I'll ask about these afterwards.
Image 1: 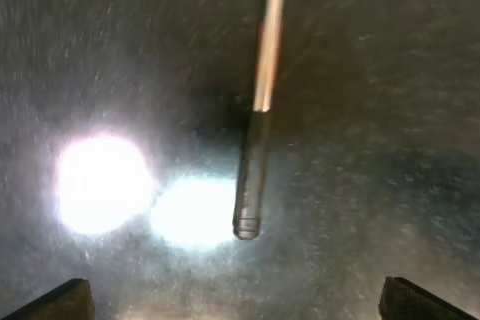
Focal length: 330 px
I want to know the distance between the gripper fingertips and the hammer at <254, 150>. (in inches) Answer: Approximately 4.8 inches
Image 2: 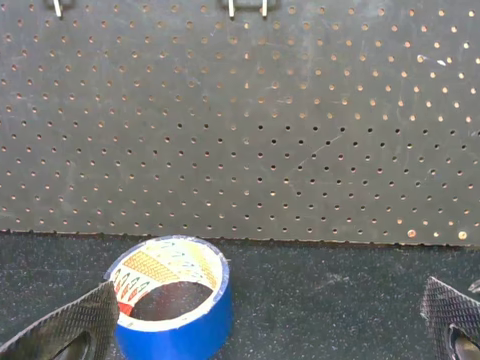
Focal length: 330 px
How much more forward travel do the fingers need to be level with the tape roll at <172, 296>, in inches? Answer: Approximately 4.9 inches
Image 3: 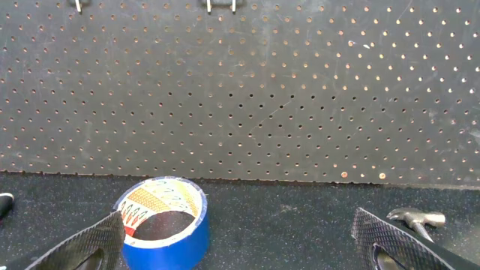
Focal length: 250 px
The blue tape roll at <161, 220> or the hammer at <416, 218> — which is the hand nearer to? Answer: The blue tape roll
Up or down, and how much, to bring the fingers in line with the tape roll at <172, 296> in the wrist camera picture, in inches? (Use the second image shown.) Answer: 5.7 inches down
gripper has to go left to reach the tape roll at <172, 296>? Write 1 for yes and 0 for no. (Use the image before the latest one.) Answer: 1
